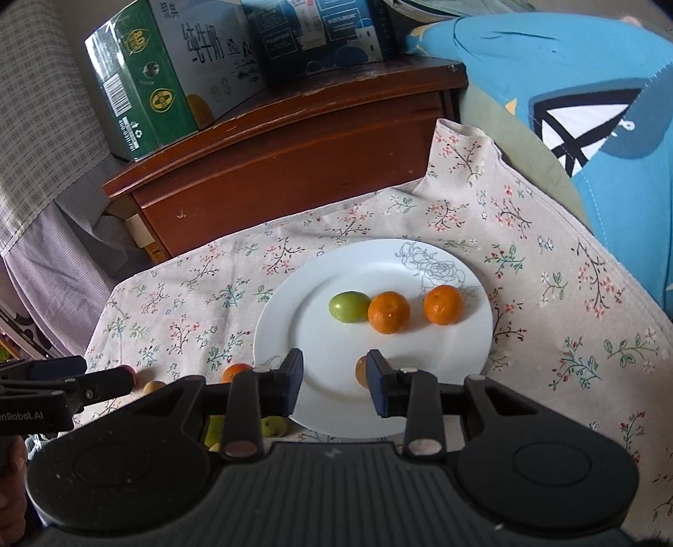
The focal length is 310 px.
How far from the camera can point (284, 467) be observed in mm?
51

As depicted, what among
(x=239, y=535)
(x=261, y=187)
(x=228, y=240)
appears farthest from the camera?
(x=228, y=240)

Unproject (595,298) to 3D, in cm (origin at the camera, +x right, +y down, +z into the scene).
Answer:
(18.1, 1.0, 15.8)

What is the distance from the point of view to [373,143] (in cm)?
35.2

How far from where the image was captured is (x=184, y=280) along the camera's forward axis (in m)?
0.41

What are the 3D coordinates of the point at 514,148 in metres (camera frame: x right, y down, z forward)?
(0.166, -0.123, 0.232)

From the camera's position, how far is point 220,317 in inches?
12.99

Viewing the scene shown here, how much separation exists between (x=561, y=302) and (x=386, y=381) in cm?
19.7

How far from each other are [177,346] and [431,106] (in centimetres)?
40.9

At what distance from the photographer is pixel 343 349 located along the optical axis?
25.8 centimetres

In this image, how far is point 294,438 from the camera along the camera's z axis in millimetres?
211

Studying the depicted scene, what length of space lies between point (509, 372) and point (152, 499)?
230 millimetres

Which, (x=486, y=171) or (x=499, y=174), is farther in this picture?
(x=486, y=171)

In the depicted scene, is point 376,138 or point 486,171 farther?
point 376,138

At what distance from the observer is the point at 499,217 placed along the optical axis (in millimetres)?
278

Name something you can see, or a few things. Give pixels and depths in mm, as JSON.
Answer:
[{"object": "smooth white plate", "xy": [295, 295], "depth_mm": 310}]

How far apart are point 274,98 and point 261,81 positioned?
25.4 cm

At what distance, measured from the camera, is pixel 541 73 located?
0.15 meters
